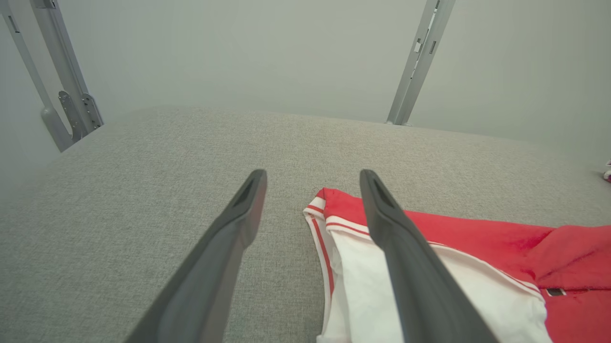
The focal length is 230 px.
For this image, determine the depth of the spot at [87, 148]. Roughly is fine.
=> 299 millimetres
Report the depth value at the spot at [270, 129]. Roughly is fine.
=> 375 millimetres
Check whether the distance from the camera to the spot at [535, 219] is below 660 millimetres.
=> yes
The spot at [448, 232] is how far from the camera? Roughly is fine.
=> 204 millimetres
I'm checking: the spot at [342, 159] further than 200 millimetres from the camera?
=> yes
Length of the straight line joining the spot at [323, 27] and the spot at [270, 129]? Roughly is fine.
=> 415 millimetres
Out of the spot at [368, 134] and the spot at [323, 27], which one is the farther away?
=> the spot at [323, 27]
